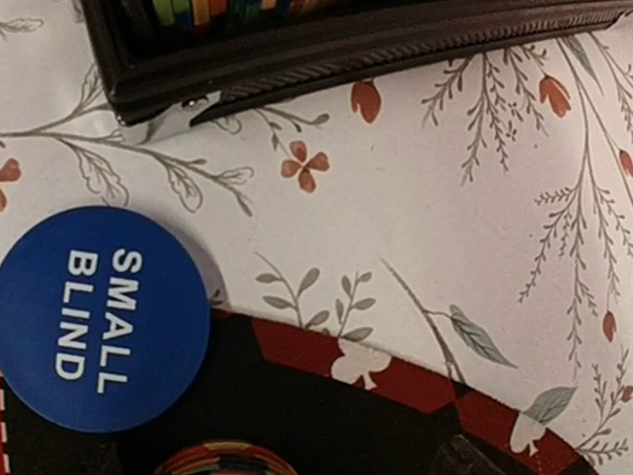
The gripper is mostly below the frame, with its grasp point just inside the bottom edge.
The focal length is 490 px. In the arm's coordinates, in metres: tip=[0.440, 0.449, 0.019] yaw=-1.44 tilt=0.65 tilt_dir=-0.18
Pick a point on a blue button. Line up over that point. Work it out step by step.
Blue button: pixel (100, 307)
Going straight down, the gripper lands at: (277, 468)
Gap right in the picture ≈ -0.036 m
Gap up in the picture ≈ 0.035 m
Picture right, in the arm's axes = (cos(yaw), sin(yaw)) = (cos(-1.44), sin(-1.44)) = (0.130, -0.991)
Picture up, in the arm's axes = (-sin(yaw), cos(yaw)) = (0.991, 0.130)
Move = gap right × picture right + gap up × picture up = -0.036 × (0.130, -0.991) + 0.035 × (0.991, 0.130) = (0.030, 0.040) m
Goal = tip + move = (0.440, 0.449) + (0.030, 0.040) = (0.470, 0.489) m
Distance to move = √(0.030² + 0.040²) = 0.050 m
Lined up to begin with (within 0.02 m)? 0.050 ≥ 0.02, so no
